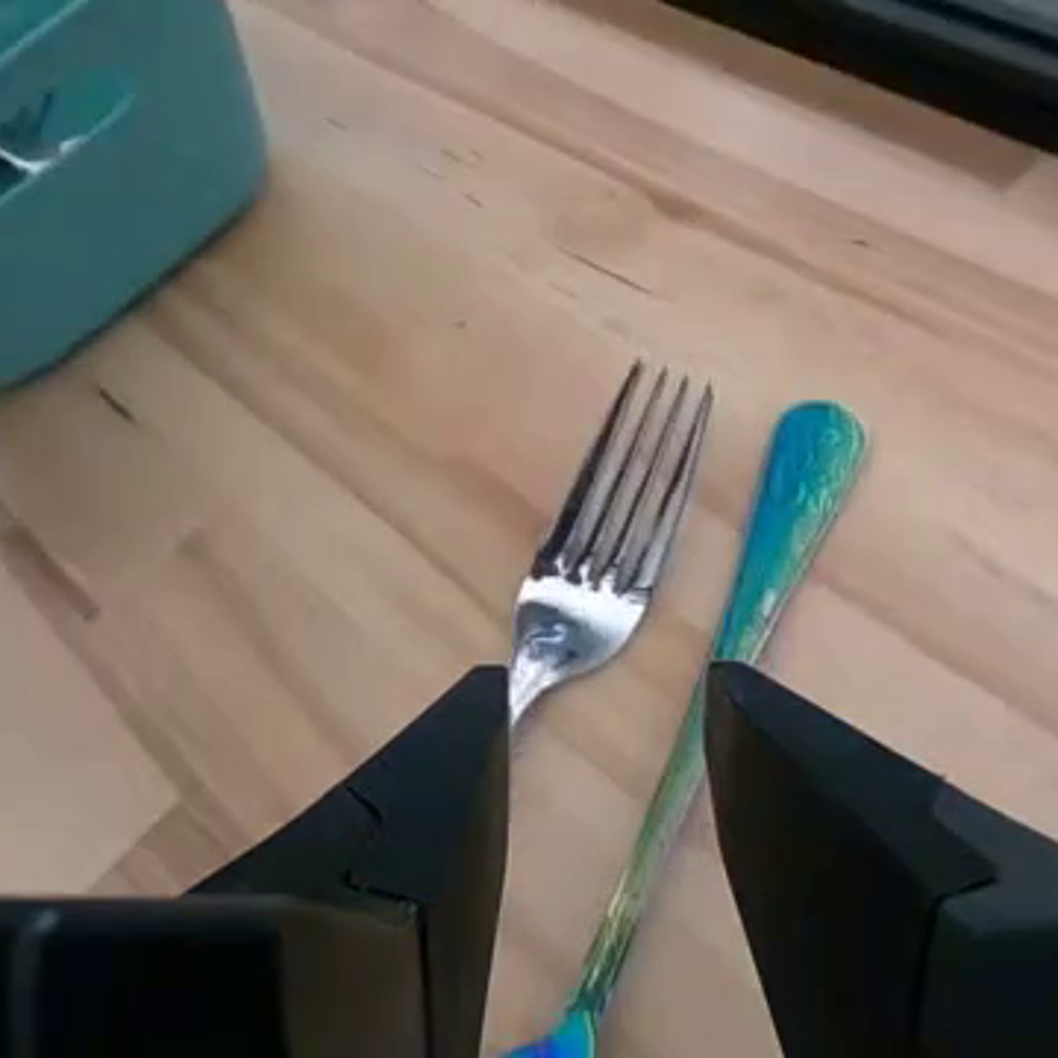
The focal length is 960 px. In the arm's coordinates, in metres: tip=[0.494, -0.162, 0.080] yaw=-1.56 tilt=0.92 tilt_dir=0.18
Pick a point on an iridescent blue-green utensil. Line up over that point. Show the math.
Iridescent blue-green utensil: pixel (818, 442)
Spot straight below the gripper: (674, 853)
Gap right in the picture ~ 0.038 m
Gap up in the picture ~ 0.085 m
Picture right, in the arm's axes = (cos(yaw), sin(yaw)) = (cos(-1.56), sin(-1.56)) = (0.011, -1.000)
Picture up, in the arm's axes = (-sin(yaw), cos(yaw)) = (1.000, 0.011)
Move = gap right * picture right + gap up * picture up = 0.038 * (0.011, -1.000) + 0.085 * (1.000, 0.011) = (0.085, -0.037) m
Target = tip + move = (0.494, -0.162) + (0.085, -0.037) = (0.579, -0.199) m
Distance to move = sqrt(0.085**2 + (-0.037)**2) = 0.093 m
Lined up before moving (within 0.02 m)? 0.093 >= 0.02, so no
